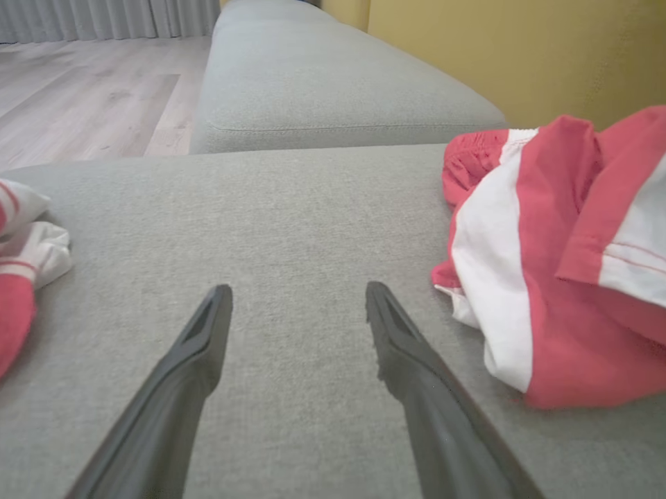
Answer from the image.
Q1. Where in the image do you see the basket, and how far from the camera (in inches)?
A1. I'd need a view that shows the basket, and this one doesn't.

